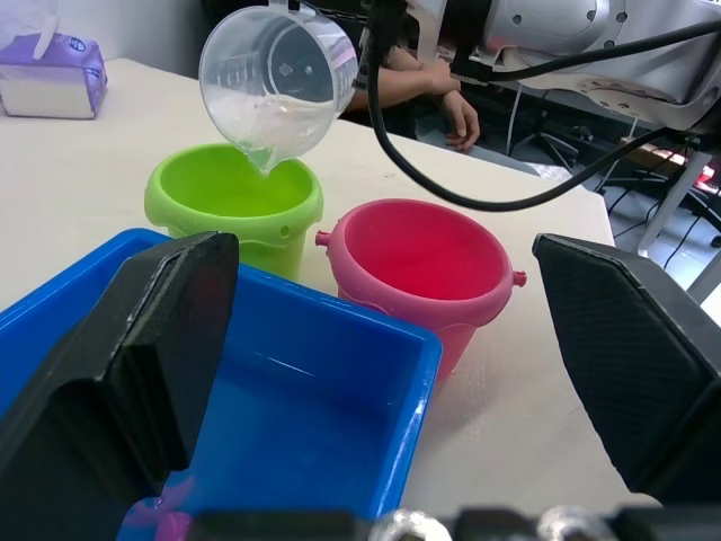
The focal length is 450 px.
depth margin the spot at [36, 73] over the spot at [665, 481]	488 millimeters
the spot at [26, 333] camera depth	208 millimeters
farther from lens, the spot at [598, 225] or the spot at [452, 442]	The spot at [598, 225]
